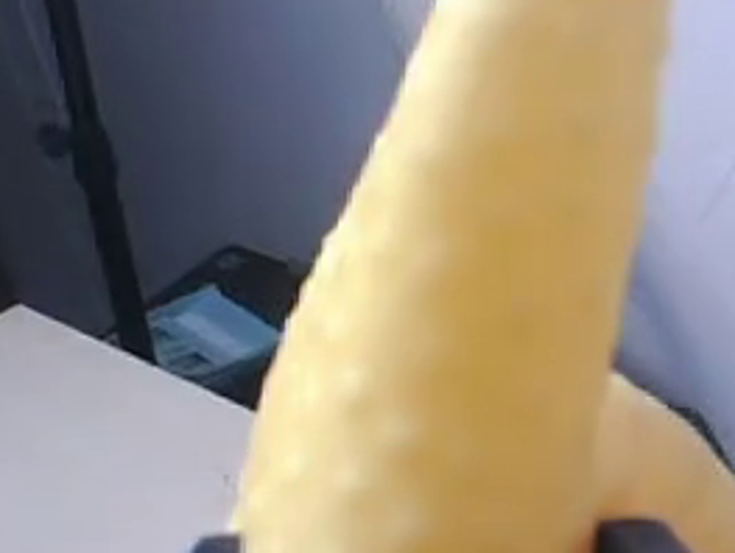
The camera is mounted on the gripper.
**Question:** Give me the difference in range between the spot at pixel (40, 526) and the spot at pixel (484, 509), the first being farther. In cm, please. Digits only.
**Answer:** 56.8

**Question:** Give me the difference in range between the spot at pixel (183, 515) and the rubber chicken at pixel (451, 322), the first being farther. In cm, please. Digits only.
**Answer:** 55.7

**Question:** Give me the difference in range between the spot at pixel (644, 512) and the spot at pixel (524, 263), the first being farther. In cm, please. Digits only.
**Answer:** 3.2

**Question:** Give me the difference in range between the spot at pixel (85, 344) and the spot at pixel (381, 512), the first being farther. In cm, please. Digits only.
**Answer:** 69.9

**Question:** What's the length of the vector from the rubber chicken at pixel (451, 322) to the spot at pixel (484, 509), in cm? Digits only.
**Answer:** 1.3

